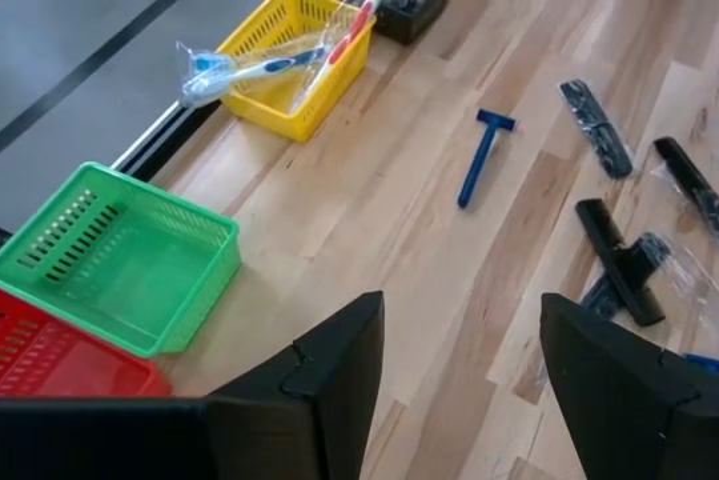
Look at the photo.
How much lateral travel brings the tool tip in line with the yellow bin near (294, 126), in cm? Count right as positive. -12.9
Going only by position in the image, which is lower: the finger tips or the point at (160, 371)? the point at (160, 371)
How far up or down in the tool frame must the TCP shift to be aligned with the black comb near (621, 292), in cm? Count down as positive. 11.0
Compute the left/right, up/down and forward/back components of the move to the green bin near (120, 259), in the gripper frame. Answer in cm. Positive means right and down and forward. (-27.7, 8.5, 25.0)
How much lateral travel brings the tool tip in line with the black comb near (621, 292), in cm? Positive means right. 15.9
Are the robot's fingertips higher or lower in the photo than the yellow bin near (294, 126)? lower
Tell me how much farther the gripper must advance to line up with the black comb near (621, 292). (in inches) 9.3
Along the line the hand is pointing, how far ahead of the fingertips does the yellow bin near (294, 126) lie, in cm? 31.1
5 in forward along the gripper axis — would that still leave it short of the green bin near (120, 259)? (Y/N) Y
